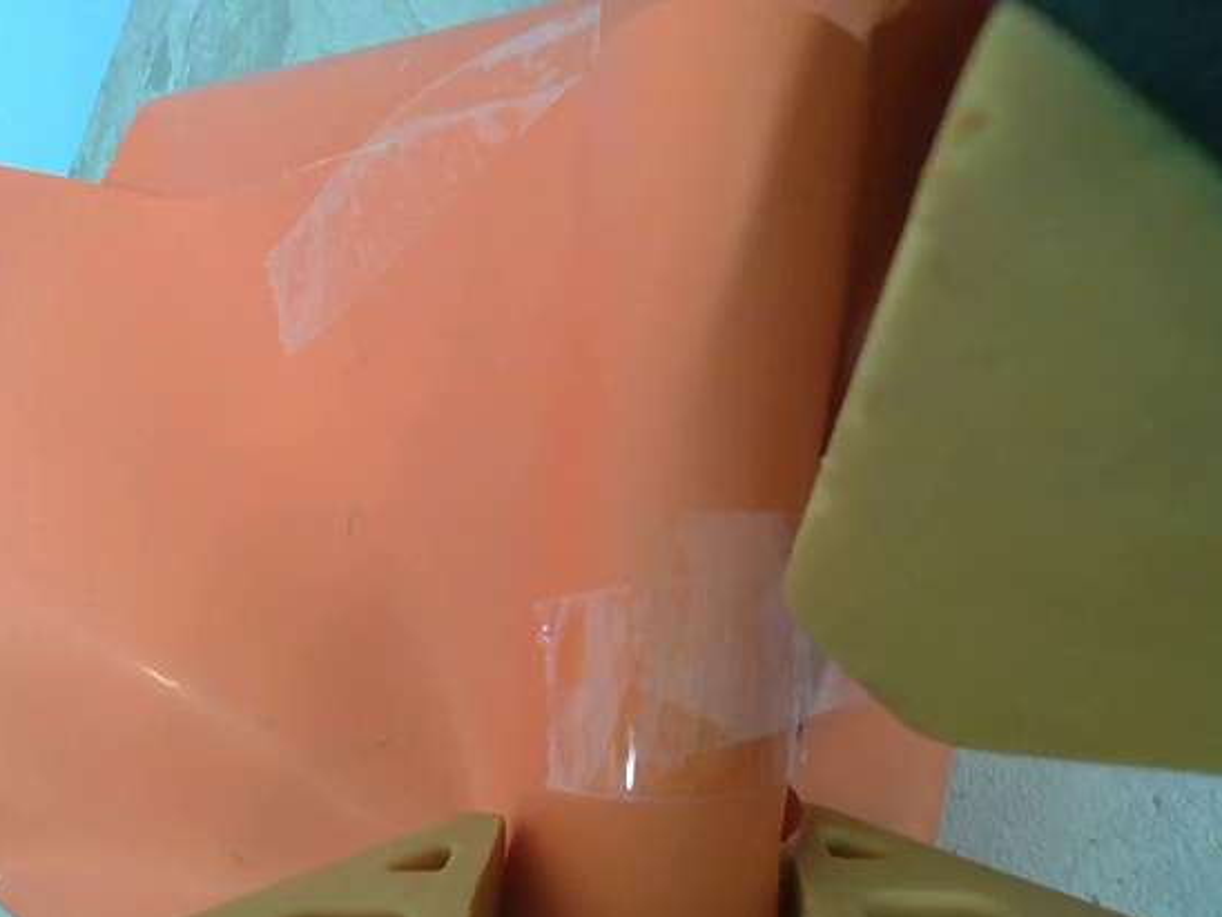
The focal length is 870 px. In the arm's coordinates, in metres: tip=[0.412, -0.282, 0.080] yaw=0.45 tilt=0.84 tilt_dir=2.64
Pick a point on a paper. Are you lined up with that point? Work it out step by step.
Paper: pixel (324, 558)
Spot straight below the gripper: (634, 846)
Error right in the picture: about -0.040 m
Error up in the picture: about 0.034 m
Picture right, in the arm's axes = (cos(yaw), sin(yaw)) = (cos(0.45), sin(0.45)) = (0.900, 0.435)
Picture up, in the arm's axes = (-sin(yaw), cos(yaw)) = (-0.435, 0.900)
Move = error right * picture right + error up * picture up = -0.040 * (0.900, 0.435) + 0.034 * (-0.435, 0.900) = (-0.051, 0.013) m
Target = tip + move = (0.412, -0.282) + (-0.051, 0.013) = (0.361, -0.269) m
Length of the move = sqrt((-0.051)^2 + 0.013^2) = 0.053 m
Lined up (within 0.02 m)? 0.053 >= 0.02, so no
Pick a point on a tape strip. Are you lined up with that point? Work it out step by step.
Tape strip: pixel (670, 681)
Spot straight below the gripper: (634, 846)
Error right in the picture: about 0.017 m
Error up in the picture: about 0.017 m
Picture right, in the arm's axes = (cos(yaw), sin(yaw)) = (cos(0.45), sin(0.45)) = (0.900, 0.435)
Picture up, in the arm's axes = (-sin(yaw), cos(yaw)) = (-0.435, 0.900)
Move = error right * picture right + error up * picture up = 0.017 * (0.900, 0.435) + 0.017 * (-0.435, 0.900) = (0.008, 0.023) m
Target = tip + move = (0.412, -0.282) + (0.008, 0.023) = (0.420, -0.259) m
Length of the move = sqrt(0.008^2 + 0.023^2) = 0.024 m
Lined up (within 0.02 m)? 0.024 >= 0.02, so no
